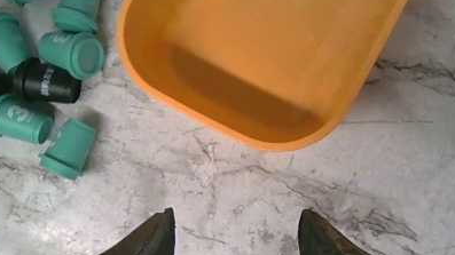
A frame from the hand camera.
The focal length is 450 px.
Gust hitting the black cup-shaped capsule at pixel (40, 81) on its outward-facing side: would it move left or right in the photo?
Right.
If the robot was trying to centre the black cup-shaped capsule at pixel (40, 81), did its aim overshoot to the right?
Yes.
